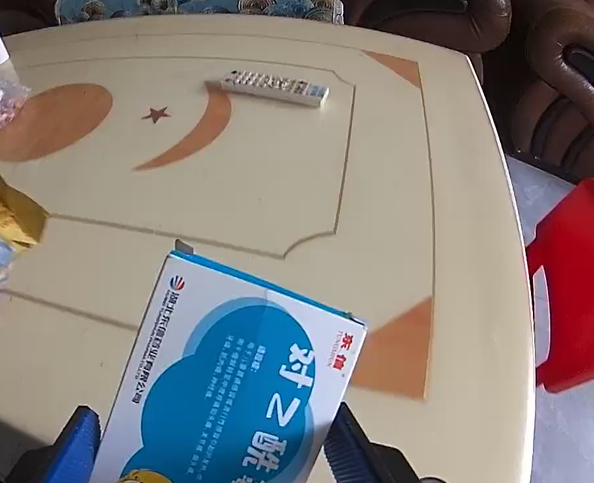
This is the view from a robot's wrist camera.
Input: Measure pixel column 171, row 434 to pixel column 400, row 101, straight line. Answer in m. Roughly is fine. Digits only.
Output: 0.54
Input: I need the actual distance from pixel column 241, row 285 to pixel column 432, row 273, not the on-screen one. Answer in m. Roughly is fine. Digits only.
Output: 0.30
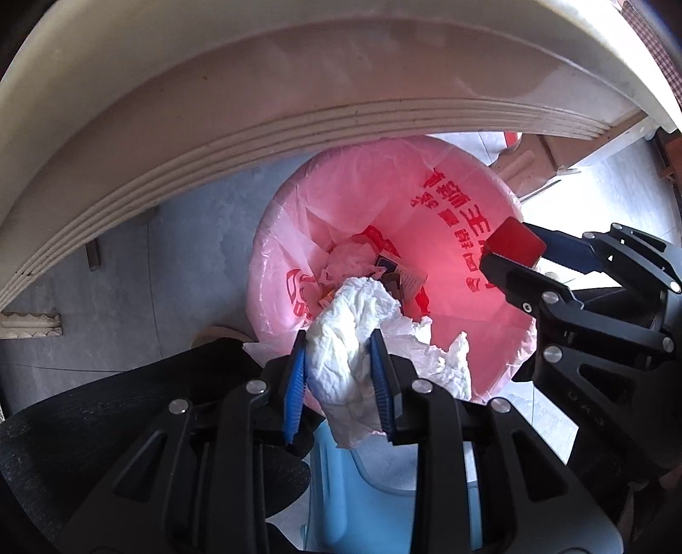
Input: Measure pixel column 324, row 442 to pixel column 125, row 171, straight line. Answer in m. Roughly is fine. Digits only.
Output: 0.43
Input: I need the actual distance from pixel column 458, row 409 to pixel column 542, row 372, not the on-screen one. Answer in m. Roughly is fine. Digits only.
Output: 0.03
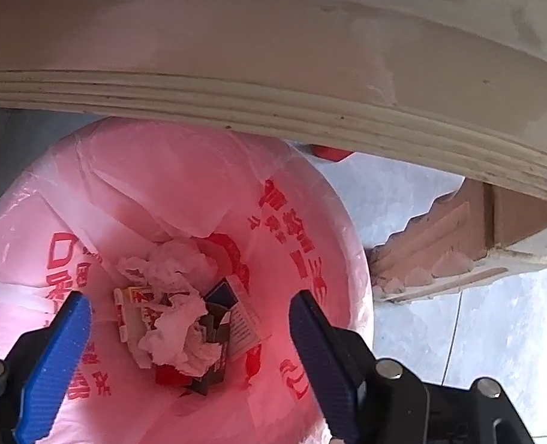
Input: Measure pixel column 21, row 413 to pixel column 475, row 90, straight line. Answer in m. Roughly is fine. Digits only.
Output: 0.13
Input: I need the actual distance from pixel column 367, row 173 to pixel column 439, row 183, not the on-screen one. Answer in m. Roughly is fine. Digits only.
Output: 0.12
